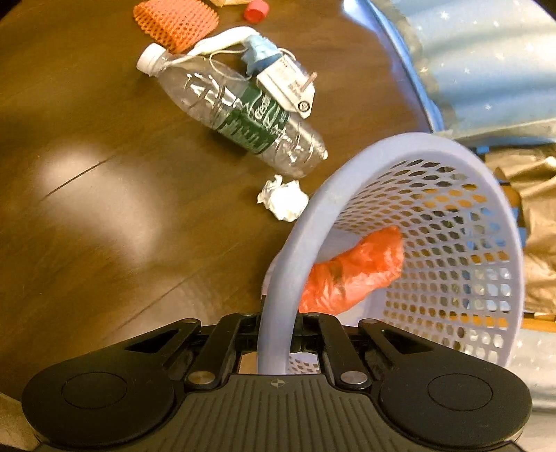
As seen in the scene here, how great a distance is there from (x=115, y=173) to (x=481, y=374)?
0.255 metres

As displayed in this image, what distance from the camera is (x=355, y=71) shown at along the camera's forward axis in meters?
0.414

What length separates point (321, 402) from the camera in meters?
0.047

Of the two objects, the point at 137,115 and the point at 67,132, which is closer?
the point at 67,132

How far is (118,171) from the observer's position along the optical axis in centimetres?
18.7

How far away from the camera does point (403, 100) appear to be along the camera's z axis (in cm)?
54.6

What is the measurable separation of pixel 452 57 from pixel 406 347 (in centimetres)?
79.7

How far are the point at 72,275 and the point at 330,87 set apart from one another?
0.422 metres

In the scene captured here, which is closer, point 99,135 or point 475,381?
point 475,381

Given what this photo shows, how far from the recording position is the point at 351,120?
0.383 metres

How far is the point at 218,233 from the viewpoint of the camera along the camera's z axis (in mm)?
243

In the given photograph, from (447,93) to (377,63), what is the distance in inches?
9.79

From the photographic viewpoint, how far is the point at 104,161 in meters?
0.180

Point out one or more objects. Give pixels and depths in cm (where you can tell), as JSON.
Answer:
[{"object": "red bottle cap", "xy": [256, 8]}, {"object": "clear plastic bottle", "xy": [240, 118]}, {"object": "blue face mask", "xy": [258, 52], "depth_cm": 24.4}, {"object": "orange foam net sleeve", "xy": [173, 22]}, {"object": "crumpled white paper wad", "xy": [283, 201], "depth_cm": 26.7}, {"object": "wooden floor", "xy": [87, 208], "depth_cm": 17.0}]

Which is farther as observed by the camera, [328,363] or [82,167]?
[82,167]

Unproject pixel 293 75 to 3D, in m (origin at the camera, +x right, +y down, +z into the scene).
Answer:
(0.015, -0.166, 0.220)

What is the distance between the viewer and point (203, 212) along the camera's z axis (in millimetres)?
235

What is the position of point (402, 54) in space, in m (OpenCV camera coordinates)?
(0.385, -0.586, 0.581)
